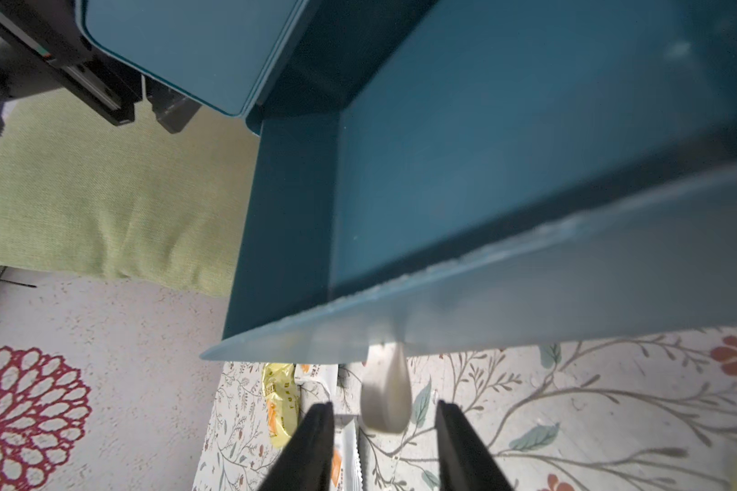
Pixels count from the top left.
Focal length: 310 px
fingertip distance (the yellow snack packet @ (x=279, y=385)): 267 mm
